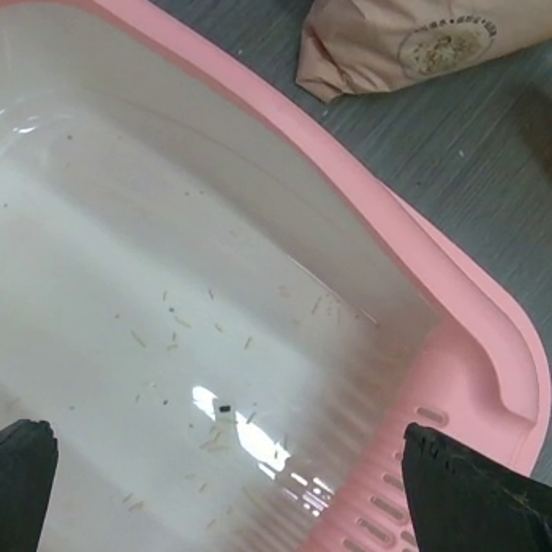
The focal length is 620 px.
Question: hey, in this photo is the litter box at pixel (19, 201) on the left or right side of the bag at pixel (377, 32)?
Answer: left

Question: The bag at pixel (377, 32) is the goal: which vertical direction on screen gets the litter box at pixel (19, 201) there?
Answer: up

Question: If the gripper travels 470 mm the way it's pointing, do its fingertips pass the point level with the litter box at pixel (19, 201)?
Answer: Yes.

